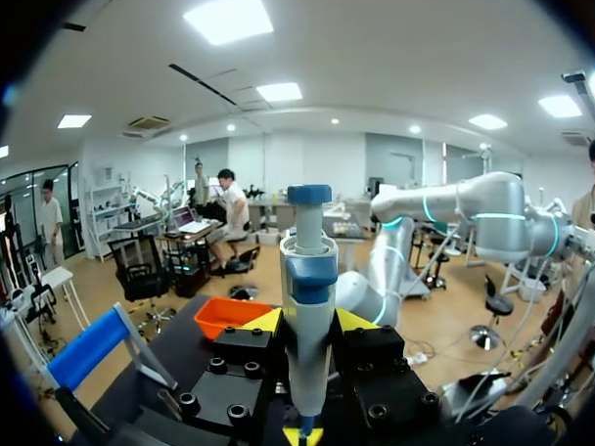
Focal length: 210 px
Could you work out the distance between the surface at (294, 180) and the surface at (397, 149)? Around 290.0 centimetres.
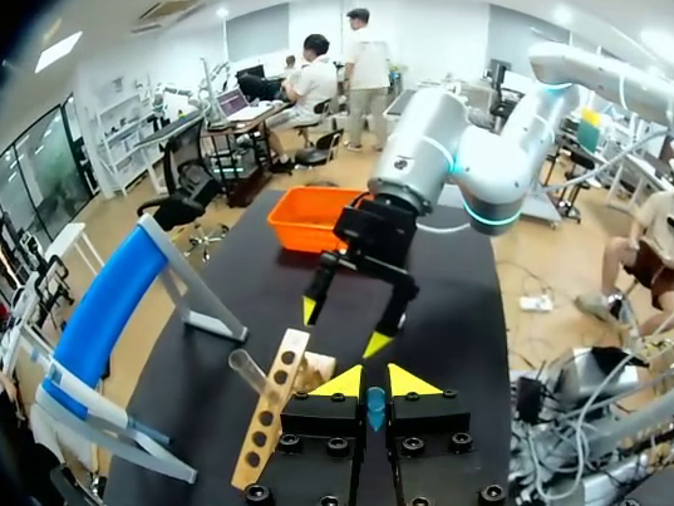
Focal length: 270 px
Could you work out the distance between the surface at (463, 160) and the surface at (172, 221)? Around 161.1 centimetres.
